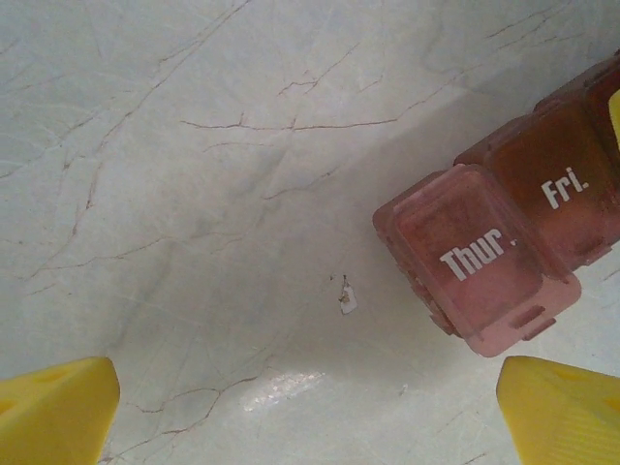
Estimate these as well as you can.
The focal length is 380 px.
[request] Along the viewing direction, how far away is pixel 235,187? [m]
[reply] Maybe 0.109 meters.
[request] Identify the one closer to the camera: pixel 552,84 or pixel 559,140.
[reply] Pixel 559,140 is closer to the camera.
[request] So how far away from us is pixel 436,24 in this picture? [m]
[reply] 0.108 meters from the camera.
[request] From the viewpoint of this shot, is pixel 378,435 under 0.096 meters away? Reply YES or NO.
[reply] NO.
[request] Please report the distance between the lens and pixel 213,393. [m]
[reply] Pixel 213,393 sits about 0.116 meters away.
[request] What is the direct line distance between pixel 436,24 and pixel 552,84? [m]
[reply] 0.040 meters
